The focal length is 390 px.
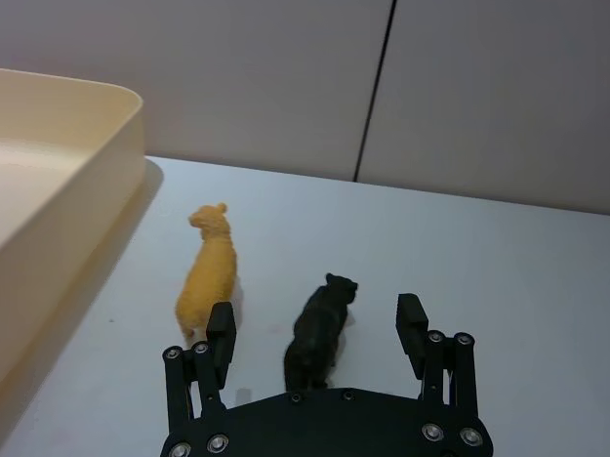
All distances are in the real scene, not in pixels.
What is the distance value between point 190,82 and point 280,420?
0.366 metres

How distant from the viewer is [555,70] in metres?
0.386

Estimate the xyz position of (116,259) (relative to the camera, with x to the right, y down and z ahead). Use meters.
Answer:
(-0.145, 0.024, 0.296)

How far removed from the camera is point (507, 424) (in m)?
0.236

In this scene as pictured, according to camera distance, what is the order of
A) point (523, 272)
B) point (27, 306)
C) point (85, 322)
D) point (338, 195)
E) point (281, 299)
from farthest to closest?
point (338, 195) > point (523, 272) > point (281, 299) > point (85, 322) > point (27, 306)

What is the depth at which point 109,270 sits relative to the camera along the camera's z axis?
0.286 m

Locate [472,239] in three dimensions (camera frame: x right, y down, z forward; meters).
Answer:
(0.173, 0.012, 0.392)

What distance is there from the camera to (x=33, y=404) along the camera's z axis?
0.682 feet

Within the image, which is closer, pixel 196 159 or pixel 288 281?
pixel 288 281

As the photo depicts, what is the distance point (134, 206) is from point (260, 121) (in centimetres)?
15.8

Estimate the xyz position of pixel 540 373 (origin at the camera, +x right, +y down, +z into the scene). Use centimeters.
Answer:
(16.9, 10.4, 27.1)

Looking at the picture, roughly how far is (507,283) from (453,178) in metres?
0.158

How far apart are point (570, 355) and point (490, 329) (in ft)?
0.201

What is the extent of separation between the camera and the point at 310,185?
1.406 ft

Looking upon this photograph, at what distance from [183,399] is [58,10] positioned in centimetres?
38.9

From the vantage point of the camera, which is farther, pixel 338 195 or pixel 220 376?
pixel 338 195

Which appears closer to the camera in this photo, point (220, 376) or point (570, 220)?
point (220, 376)

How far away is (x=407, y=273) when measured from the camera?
1.112 feet

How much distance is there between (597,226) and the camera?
1.466 ft

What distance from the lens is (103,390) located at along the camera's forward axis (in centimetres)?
21.7

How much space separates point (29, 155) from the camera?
386 millimetres

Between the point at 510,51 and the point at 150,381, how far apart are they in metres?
0.424

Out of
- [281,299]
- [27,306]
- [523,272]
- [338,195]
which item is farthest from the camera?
[338,195]
